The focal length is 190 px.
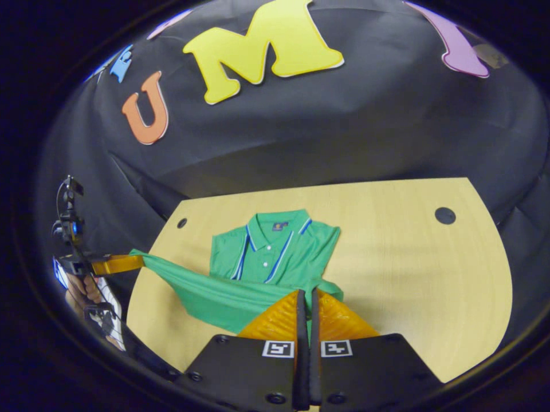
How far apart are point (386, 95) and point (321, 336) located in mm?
419

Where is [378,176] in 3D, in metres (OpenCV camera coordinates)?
(0.276, -0.093, 0.432)

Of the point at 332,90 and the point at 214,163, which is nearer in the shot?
the point at 332,90

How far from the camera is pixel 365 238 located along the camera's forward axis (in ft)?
1.116

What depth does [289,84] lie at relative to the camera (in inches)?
12.06

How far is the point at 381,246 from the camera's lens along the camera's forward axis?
0.310 metres

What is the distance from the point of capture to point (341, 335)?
0.068 m

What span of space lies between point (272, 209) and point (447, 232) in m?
0.457

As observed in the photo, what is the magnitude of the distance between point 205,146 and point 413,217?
60.3 cm

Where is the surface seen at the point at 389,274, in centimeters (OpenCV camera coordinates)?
(20.1, 14.1, 26.1)

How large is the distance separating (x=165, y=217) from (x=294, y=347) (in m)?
1.118

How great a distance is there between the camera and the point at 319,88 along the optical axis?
0.962 ft

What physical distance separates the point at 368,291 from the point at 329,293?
0.190 meters

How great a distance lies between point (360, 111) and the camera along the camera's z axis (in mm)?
302

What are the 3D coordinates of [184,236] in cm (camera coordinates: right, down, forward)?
(-33.1, 12.0, 59.8)

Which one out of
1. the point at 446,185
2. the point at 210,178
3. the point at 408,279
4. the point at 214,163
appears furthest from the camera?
the point at 210,178

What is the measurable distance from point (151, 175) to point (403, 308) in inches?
39.31

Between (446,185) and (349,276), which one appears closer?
(349,276)

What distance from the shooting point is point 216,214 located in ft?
2.029

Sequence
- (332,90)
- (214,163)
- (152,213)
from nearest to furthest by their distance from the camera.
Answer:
1. (332,90)
2. (214,163)
3. (152,213)

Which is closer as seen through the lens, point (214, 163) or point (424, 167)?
point (424, 167)

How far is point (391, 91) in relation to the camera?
9.38 inches

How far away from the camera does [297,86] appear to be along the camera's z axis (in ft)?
0.997
